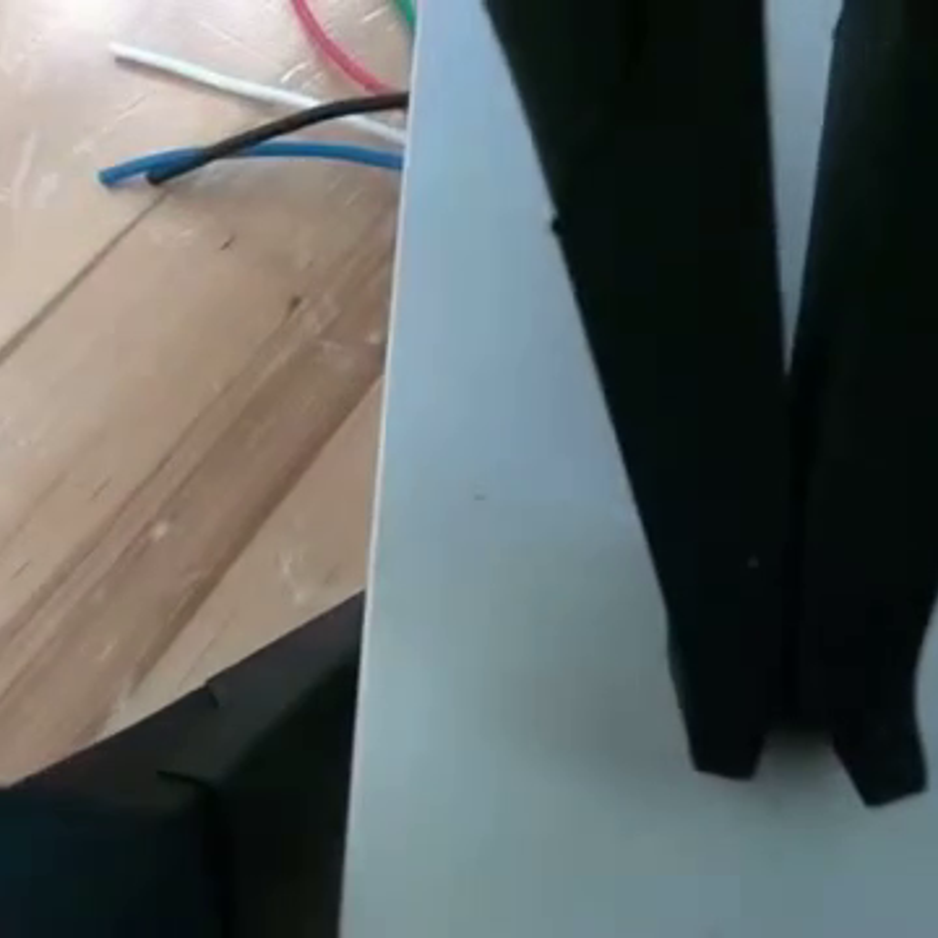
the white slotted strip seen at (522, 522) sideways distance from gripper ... 15 mm left
